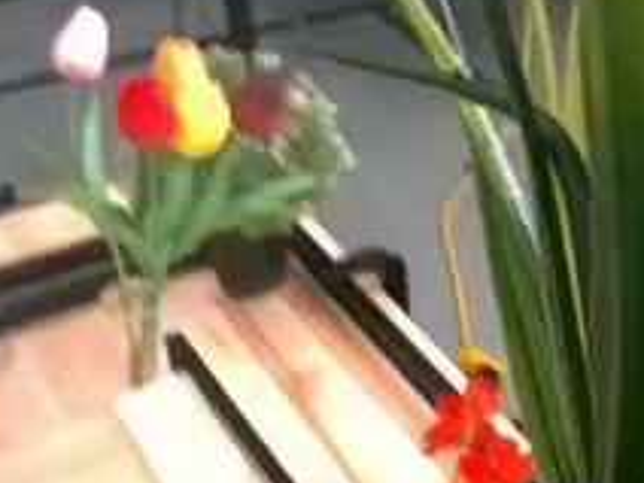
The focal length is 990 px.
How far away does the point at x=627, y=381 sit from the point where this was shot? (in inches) Approximately 3.2 inches.
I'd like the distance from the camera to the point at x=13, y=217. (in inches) Approximately 42.8 inches.
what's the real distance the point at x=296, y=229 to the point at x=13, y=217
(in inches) Approximately 11.6 inches.
